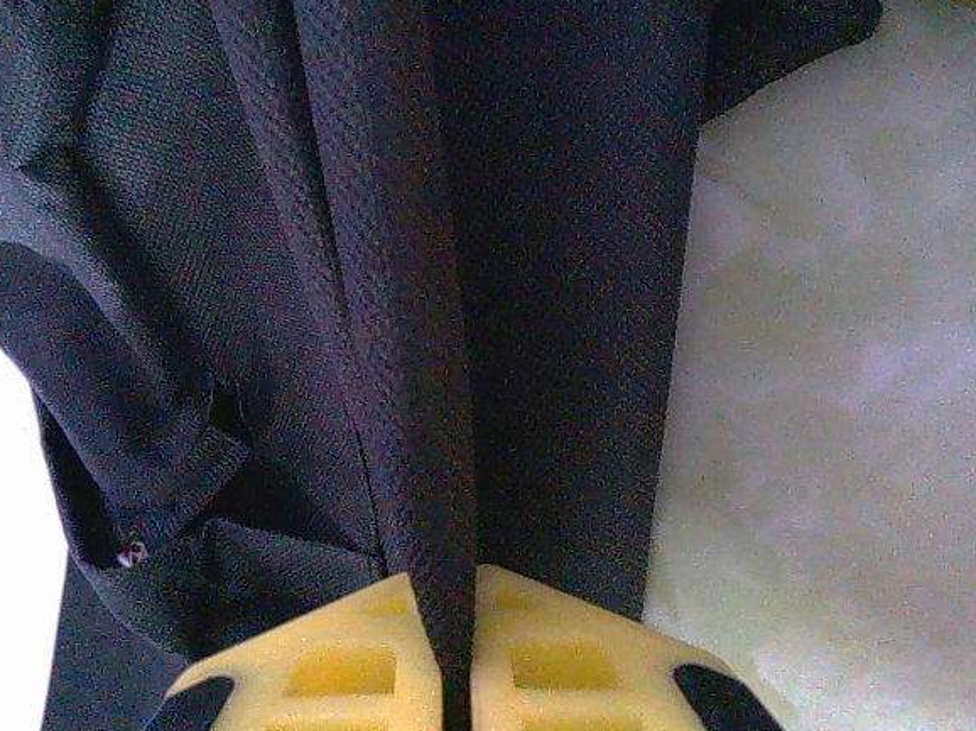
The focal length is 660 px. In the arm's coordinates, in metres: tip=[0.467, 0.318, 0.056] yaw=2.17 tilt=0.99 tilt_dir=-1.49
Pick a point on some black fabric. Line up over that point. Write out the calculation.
Black fabric: pixel (309, 216)
Going straight down, the gripper lands at: (568, 560)
Error right in the image ≈ 0.006 m, ignoring height (the point only appears left of the landing spot because of the viewpoint)
Error up in the image ≈ 0.051 m
Image right, in the arm's axes = (cos(yaw), sin(yaw)) = (cos(2.17), sin(2.17)) = (-0.564, 0.826)
Image up, in the arm's axes = (-sin(yaw), cos(yaw)) = (-0.826, -0.564)
Move = error right × image right + error up × image up = 0.006 × (-0.564, 0.826) + 0.051 × (-0.826, -0.564) = (-0.046, -0.024) m
Target = tip + move = (0.467, 0.318) + (-0.046, -0.024) = (0.421, 0.294) m
Distance to move = √((-0.046)² + (-0.024)²) = 0.052 m
Lined up before moving (within 0.02 m)? 0.052 ≥ 0.02, so no
